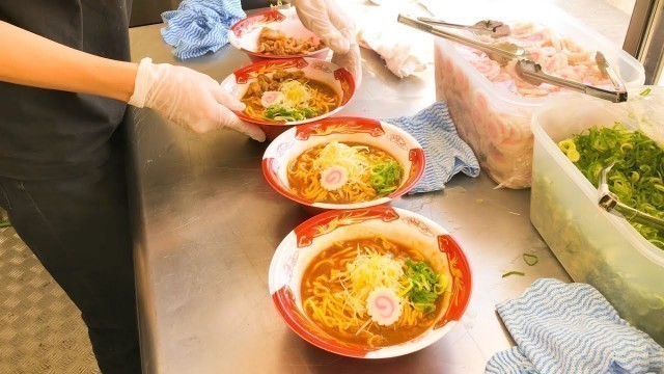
| depth order the surface at <304, 238> vs the white plastic glove located at <189, 99> - farther | The white plastic glove located at <189, 99> |
| depth gap the surface at <117, 250> vs the ramen bowl located at <352, 231> | 29.2 cm |
| the surface at <217, 252> vs the surface at <98, 313> nearer camera | The surface at <217, 252> |
